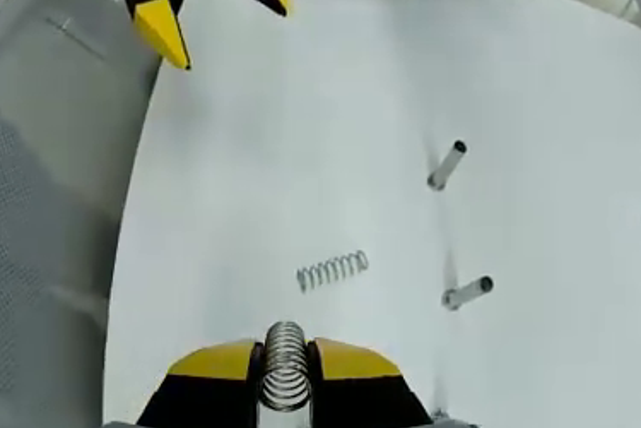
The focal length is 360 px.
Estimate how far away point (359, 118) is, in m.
0.333
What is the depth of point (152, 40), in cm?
19.6
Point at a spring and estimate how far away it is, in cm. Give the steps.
Position in the image: (341, 267)
Opposite edges: (297, 281), (367, 258)
Apparent span = √((367 − 297)² + (281 − 258)²) = 74 px
True span ≈ 5.7 cm
Depth = focal length × true span ÷ apparent span = 360 × 5.7 ÷ 74 = 27.7 cm
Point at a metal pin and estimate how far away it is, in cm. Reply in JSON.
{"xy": [440, 177], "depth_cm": 28.1}
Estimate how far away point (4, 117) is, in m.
0.242
